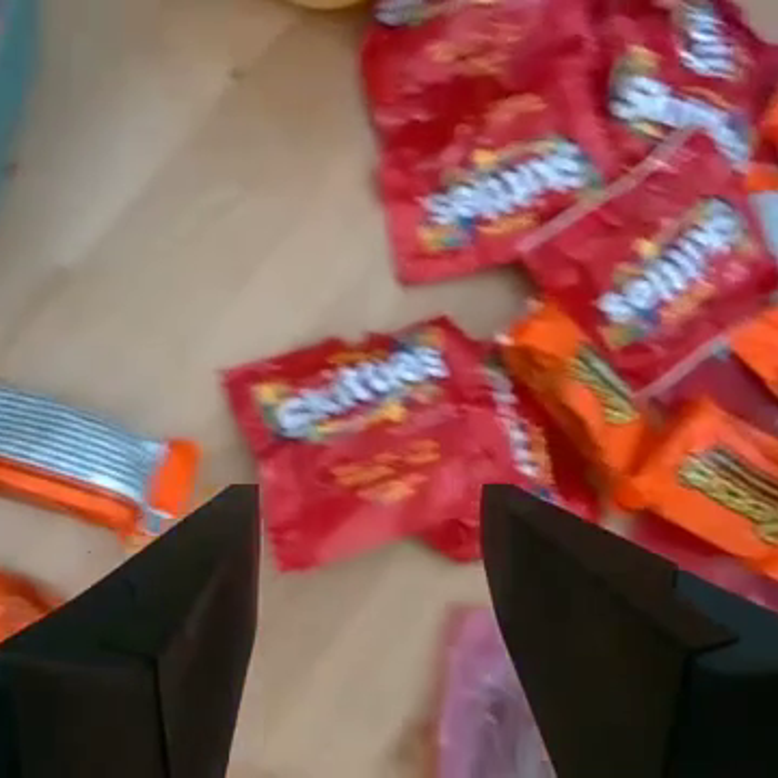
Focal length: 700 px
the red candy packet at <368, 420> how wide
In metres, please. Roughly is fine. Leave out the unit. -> 0.08
